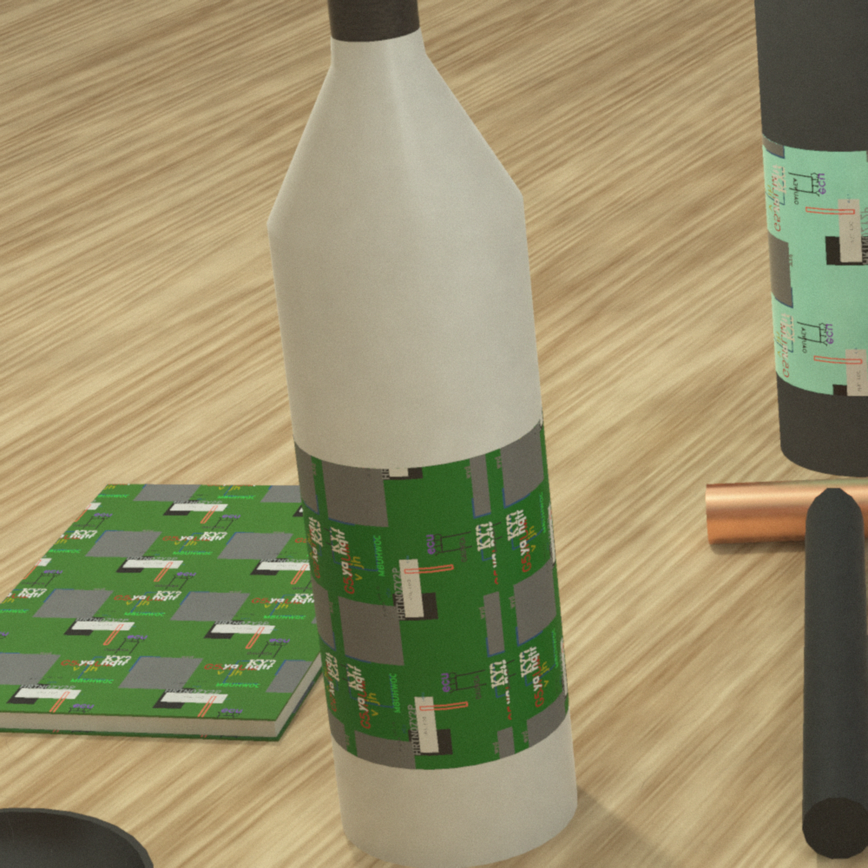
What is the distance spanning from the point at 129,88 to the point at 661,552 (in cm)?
98.0

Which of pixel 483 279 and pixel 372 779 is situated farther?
pixel 372 779

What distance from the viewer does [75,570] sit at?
1.291 m

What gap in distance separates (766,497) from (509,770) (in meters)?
0.275

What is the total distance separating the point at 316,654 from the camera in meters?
1.185

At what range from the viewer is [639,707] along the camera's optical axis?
1.135 m

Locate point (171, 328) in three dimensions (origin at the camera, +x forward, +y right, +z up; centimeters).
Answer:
(162.0, -14.7, 5.9)

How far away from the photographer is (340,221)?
0.954 m

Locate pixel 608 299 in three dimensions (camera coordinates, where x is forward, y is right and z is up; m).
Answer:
(1.594, 0.096, 0.074)

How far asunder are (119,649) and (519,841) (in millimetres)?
243

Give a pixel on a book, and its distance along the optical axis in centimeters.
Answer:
[166, 618], 123.3 centimeters

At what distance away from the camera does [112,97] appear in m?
2.122

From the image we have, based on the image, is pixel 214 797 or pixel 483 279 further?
pixel 214 797

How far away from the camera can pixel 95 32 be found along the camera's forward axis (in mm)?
2324

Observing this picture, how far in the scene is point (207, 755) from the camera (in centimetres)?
113.4

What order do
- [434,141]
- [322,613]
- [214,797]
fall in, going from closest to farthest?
[434,141] → [322,613] → [214,797]

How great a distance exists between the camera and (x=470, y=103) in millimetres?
2007

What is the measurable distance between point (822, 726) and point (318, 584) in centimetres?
19.2
